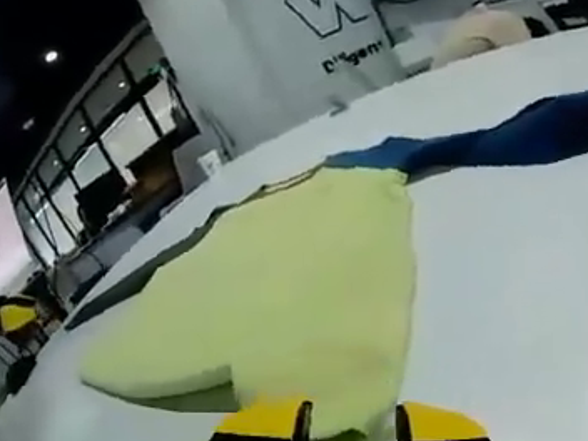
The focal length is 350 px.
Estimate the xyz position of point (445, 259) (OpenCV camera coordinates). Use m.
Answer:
(0.088, 0.023, 0.193)

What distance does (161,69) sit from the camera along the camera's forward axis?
334.5 centimetres

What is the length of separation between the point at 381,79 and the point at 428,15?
0.630m

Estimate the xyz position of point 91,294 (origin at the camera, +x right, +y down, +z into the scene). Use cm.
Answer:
(-46.7, 15.8, 69.9)

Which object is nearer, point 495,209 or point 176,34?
point 495,209

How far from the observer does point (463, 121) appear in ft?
1.301

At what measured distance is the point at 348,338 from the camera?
170 millimetres

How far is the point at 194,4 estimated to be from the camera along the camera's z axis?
2.362m

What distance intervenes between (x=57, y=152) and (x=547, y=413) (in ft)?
18.621

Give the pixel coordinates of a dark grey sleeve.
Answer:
[142, 273]

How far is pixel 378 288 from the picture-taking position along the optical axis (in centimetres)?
19.4

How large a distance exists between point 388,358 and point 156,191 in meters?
2.472

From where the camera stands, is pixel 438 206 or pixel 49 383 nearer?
pixel 438 206

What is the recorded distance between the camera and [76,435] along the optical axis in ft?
0.755

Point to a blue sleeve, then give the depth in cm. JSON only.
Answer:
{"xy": [535, 131], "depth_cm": 22.2}

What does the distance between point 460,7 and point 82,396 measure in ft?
9.291

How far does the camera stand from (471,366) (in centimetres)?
12.2

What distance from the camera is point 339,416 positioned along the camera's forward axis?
0.418ft

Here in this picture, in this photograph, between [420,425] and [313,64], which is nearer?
[420,425]
